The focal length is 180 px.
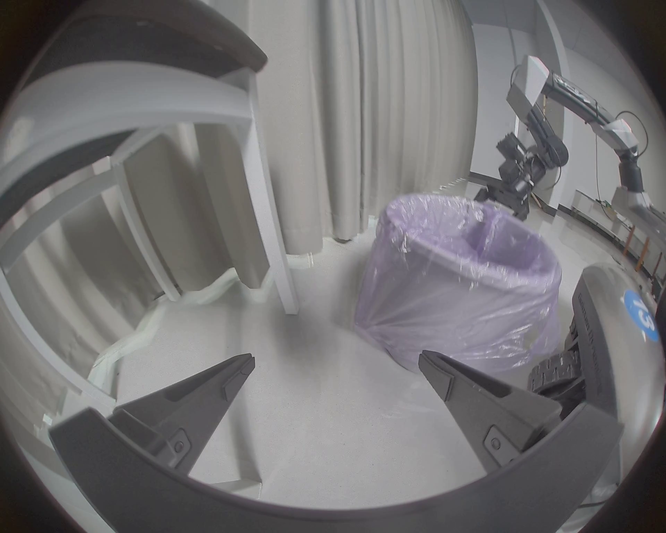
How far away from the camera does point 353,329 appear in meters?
0.35

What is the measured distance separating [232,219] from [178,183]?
0.522 feet

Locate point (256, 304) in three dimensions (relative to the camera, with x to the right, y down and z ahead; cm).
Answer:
(-18.0, 9.2, 40.8)

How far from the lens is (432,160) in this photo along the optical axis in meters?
0.94

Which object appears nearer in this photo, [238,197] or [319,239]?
[238,197]

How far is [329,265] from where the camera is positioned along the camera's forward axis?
0.53m

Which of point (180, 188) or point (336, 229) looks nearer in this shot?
point (180, 188)

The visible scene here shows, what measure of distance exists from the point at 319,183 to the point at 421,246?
459mm

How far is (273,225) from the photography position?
0.840 ft

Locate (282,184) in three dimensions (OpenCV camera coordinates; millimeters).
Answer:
(-122, -205, 416)

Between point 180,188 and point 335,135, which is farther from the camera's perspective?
point 335,135

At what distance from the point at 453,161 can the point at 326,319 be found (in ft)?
5.74

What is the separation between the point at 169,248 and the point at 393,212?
0.48 metres

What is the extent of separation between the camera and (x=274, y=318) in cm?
37.5

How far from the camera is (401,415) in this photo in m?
0.21

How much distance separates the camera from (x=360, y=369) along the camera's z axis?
0.28 m

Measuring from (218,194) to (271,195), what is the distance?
13.8 centimetres

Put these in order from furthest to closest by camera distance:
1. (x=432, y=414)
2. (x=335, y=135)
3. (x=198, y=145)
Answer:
1. (x=335, y=135)
2. (x=198, y=145)
3. (x=432, y=414)

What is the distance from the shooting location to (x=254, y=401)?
0.769 ft

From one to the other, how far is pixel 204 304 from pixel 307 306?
284 mm

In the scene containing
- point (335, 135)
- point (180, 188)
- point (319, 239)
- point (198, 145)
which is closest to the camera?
point (198, 145)

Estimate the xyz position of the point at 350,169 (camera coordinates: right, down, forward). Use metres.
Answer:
(0.055, -0.273, 0.465)

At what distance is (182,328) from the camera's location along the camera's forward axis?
1.131ft
